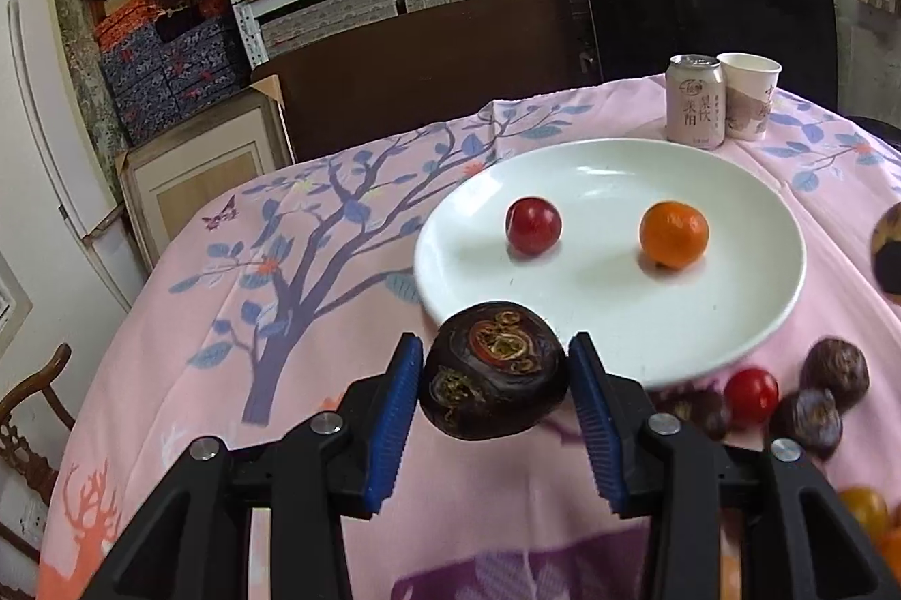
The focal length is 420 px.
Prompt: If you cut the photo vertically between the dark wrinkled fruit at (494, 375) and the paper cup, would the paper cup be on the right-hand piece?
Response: yes

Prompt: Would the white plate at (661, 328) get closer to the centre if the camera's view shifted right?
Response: yes

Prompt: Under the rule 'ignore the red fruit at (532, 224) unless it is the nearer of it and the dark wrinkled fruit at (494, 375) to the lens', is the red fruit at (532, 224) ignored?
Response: yes

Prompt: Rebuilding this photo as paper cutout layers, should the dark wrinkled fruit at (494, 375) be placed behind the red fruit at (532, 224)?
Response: no

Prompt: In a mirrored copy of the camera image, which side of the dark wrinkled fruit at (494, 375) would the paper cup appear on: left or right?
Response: left

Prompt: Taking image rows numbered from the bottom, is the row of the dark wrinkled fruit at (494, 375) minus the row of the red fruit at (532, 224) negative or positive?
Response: negative

